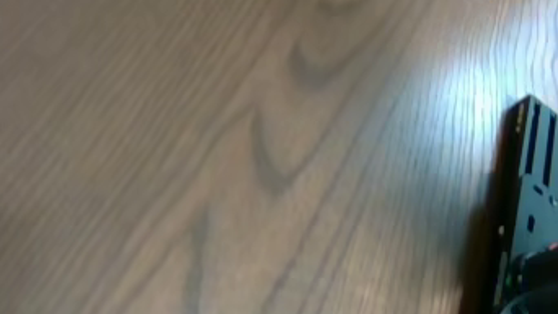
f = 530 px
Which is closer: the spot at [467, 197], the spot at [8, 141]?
the spot at [8, 141]
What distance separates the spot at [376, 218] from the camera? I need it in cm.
36.9 cm
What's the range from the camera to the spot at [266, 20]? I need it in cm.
40.5 cm
